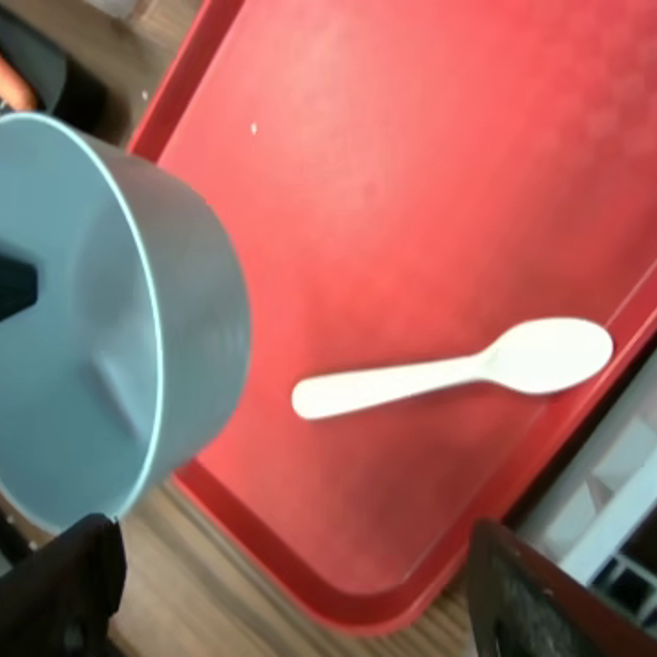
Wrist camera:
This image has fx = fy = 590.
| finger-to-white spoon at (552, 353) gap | 0.211 metres |
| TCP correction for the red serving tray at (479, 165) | right: 0.093 metres, up: 0.023 metres |
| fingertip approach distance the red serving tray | 0.229 metres |
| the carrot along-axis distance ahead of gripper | 0.381 metres |
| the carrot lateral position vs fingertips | left: 0.204 metres |
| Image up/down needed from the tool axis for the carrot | up |
